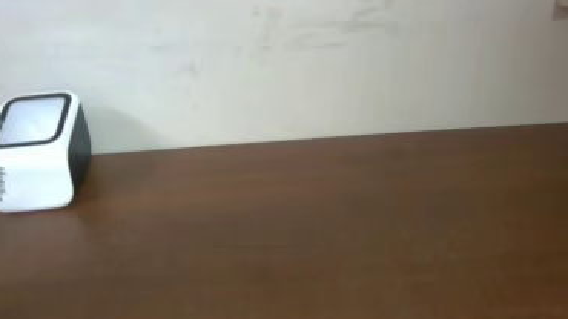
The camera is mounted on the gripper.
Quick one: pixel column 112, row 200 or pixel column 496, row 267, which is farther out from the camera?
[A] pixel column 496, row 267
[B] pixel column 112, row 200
[B]
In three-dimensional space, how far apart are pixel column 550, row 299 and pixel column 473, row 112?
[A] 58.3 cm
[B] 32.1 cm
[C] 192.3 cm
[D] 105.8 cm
[B]
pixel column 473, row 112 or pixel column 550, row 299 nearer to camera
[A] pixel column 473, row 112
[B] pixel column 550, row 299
[B]
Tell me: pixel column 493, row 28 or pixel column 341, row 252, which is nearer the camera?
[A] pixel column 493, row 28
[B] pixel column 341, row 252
[B]
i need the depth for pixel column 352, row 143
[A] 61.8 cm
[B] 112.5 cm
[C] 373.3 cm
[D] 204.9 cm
[A]
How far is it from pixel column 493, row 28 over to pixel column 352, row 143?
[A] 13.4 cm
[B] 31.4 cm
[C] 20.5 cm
[C]
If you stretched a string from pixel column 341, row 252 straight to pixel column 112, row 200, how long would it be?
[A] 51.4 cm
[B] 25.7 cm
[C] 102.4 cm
[B]
